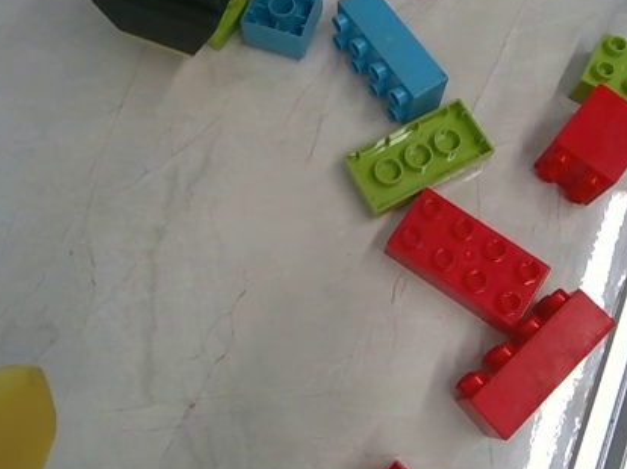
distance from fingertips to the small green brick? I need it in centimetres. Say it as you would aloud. twenty-five centimetres
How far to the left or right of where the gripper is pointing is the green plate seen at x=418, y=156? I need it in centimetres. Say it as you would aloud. right by three centimetres
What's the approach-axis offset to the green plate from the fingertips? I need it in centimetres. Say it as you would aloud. nineteen centimetres
